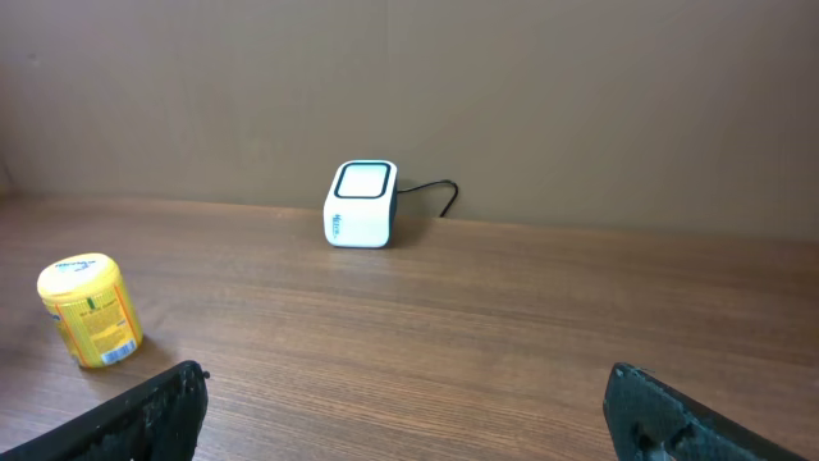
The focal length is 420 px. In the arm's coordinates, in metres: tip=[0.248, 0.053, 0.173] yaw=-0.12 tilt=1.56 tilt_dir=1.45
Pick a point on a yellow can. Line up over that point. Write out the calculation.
Yellow can: at (81, 286)
Spot straight below the gripper: below the picture
Offset right in the picture: about -0.269 m
Offset up in the picture: about 0.211 m
Picture right, in the arm's axes = (cos(yaw), sin(yaw)) = (cos(-0.12), sin(-0.12)) = (0.993, -0.120)
Picture up, in the arm's axes = (-sin(yaw), cos(yaw)) = (0.120, 0.993)
Move = offset right * picture right + offset up * picture up = -0.269 * (0.993, -0.120) + 0.211 * (0.120, 0.993) = (-0.242, 0.242) m
Target = tip + move = (0.248, 0.053) + (-0.242, 0.242) = (0.006, 0.295) m
Length of the move = sqrt((-0.242)^2 + 0.242^2) = 0.342 m
Lined up to begin with (within 0.02 m)? 0.342 >= 0.02, so no
